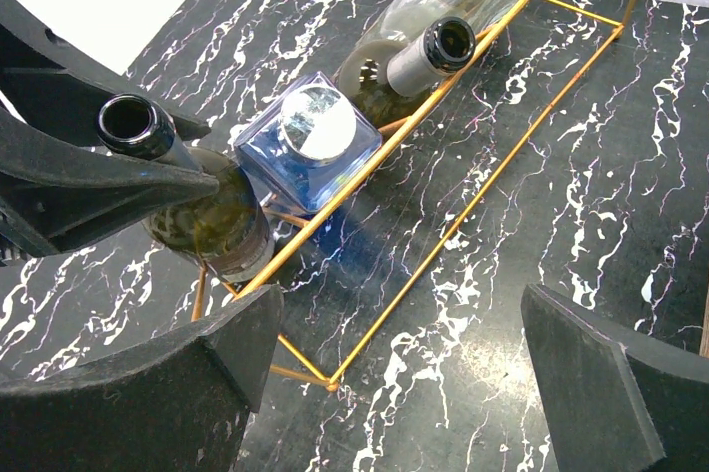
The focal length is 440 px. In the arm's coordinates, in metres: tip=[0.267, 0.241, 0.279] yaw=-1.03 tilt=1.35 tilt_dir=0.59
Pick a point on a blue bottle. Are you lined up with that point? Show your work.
Blue bottle: pixel (307, 144)
Spot straight below the gripper: (455, 389)
Error right in the picture ≈ -0.038 m
Error up in the picture ≈ 0.074 m
Picture right, in the arm's axes = (cos(yaw), sin(yaw)) = (cos(-1.03), sin(-1.03)) = (0.515, -0.857)
Picture up, in the arm's axes = (-sin(yaw), cos(yaw)) = (0.857, 0.515)
Move = error right · picture right + error up · picture up = -0.038 · (0.515, -0.857) + 0.074 · (0.857, 0.515) = (0.044, 0.071) m
Goal = tip + move = (0.267, 0.241) + (0.044, 0.071) = (0.311, 0.312) m
Length of the move = √(0.044² + 0.071²) = 0.084 m
Lined up (within 0.02 m)? 0.084 ≥ 0.02, so no
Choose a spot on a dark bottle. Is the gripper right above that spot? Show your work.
Dark bottle: pixel (213, 227)
Spot straight below the gripper: (455, 389)
Error right in the picture ≈ -0.118 m
Error up in the picture ≈ 0.068 m
Picture right, in the arm's axes = (cos(yaw), sin(yaw)) = (cos(-1.03), sin(-1.03)) = (0.515, -0.857)
Picture up, in the arm's axes = (-sin(yaw), cos(yaw)) = (0.857, 0.515)
Move = error right · picture right + error up · picture up = -0.118 · (0.515, -0.857) + 0.068 · (0.857, 0.515) = (-0.002, 0.136) m
Goal = tip + move = (0.267, 0.241) + (-0.002, 0.136) = (0.265, 0.377) m
Length of the move = √((-0.002)² + 0.136²) = 0.136 m
Lined up (within 0.02 m)? 0.136 ≥ 0.02, so no
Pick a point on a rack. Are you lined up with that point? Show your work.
Rack: pixel (404, 126)
Spot straight below the gripper: (455, 389)
Error right in the picture ≈ -0.001 m
Error up in the picture ≈ 0.113 m
Picture right, in the arm's axes = (cos(yaw), sin(yaw)) = (cos(-1.03), sin(-1.03)) = (0.515, -0.857)
Picture up, in the arm's axes = (-sin(yaw), cos(yaw)) = (0.857, 0.515)
Move = error right · picture right + error up · picture up = -0.001 · (0.515, -0.857) + 0.113 · (0.857, 0.515) = (0.096, 0.059) m
Goal = tip + move = (0.267, 0.241) + (0.096, 0.059) = (0.363, 0.300) m
Length of the move = √(0.096² + 0.059²) = 0.113 m
Lined up (within 0.02 m)? 0.113 ≥ 0.02, so no
